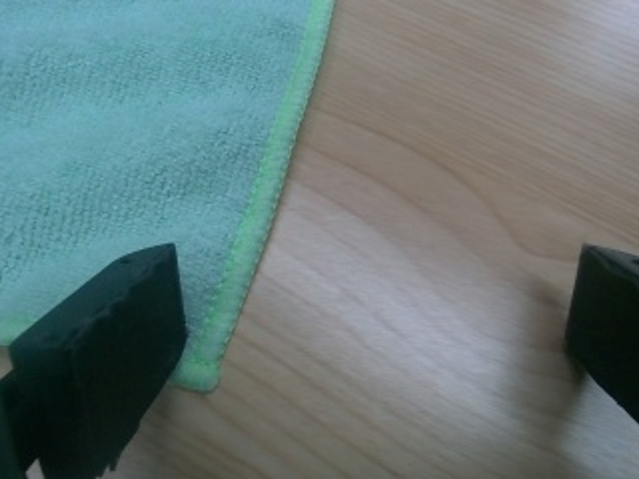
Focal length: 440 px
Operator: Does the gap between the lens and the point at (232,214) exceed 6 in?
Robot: No.
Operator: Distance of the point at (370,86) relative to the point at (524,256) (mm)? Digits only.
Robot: 65
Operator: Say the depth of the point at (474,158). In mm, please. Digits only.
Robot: 117
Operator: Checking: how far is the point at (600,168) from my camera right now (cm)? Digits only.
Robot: 11.4
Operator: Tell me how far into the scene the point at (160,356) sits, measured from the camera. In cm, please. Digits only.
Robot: 7.9
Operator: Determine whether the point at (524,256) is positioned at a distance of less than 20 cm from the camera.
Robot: Yes.
